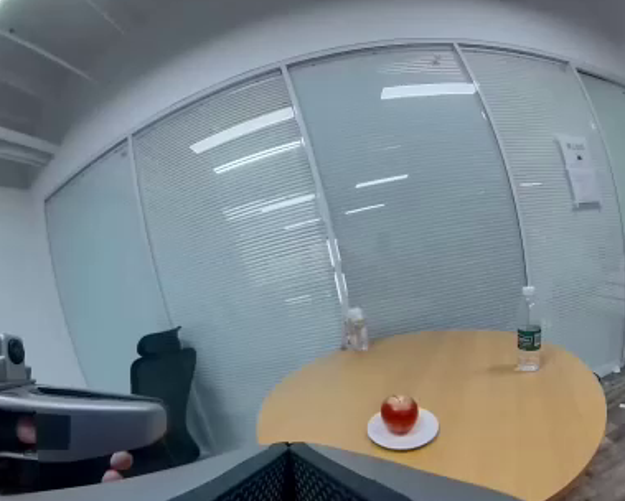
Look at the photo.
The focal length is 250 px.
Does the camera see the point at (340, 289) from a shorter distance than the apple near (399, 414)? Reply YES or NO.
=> NO.
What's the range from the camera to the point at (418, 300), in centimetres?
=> About 122.2 cm.
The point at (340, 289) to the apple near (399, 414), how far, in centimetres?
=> About 86.8 cm.
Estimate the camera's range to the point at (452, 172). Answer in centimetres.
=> About 126.9 cm.
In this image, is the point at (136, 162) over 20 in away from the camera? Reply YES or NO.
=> YES.
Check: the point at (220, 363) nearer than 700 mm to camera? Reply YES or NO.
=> NO.
